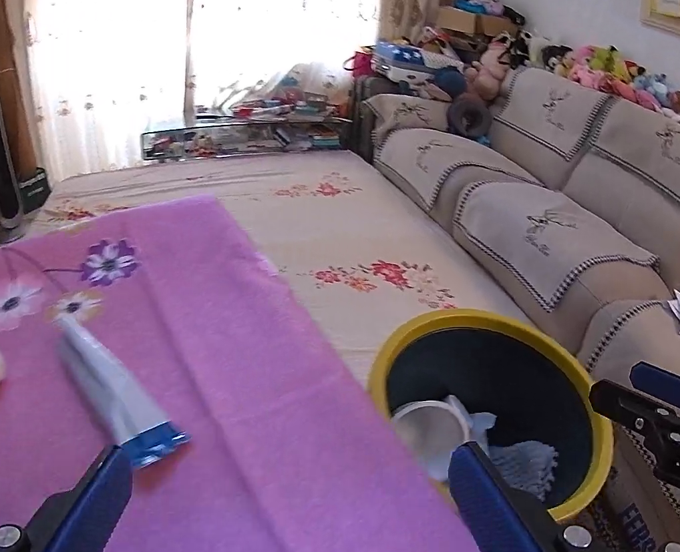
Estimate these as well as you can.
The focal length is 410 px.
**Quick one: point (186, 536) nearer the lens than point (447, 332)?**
yep

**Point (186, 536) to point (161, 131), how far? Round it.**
about 2.5 m

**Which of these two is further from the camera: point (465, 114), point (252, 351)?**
point (465, 114)

